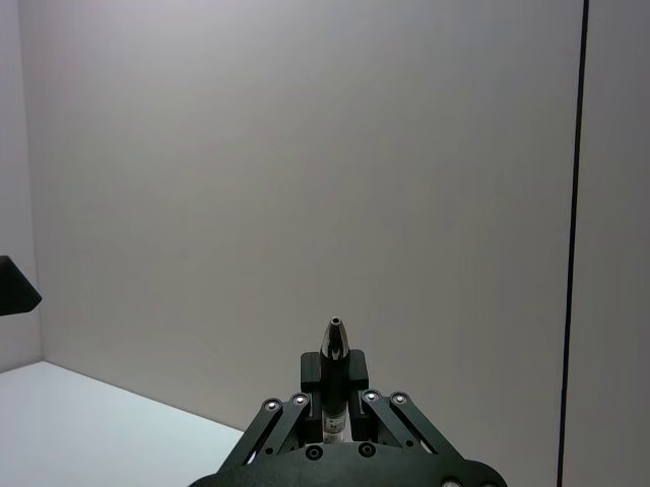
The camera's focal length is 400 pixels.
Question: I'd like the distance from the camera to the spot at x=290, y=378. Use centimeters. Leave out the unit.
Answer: 55.1

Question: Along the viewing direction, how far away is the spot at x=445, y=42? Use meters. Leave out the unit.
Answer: 0.407

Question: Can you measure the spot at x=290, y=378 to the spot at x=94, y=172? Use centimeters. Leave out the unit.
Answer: 46.5

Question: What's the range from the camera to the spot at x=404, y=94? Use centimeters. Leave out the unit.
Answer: 43.5

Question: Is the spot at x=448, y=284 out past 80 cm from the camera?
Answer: No

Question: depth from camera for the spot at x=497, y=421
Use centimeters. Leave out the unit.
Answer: 41.7

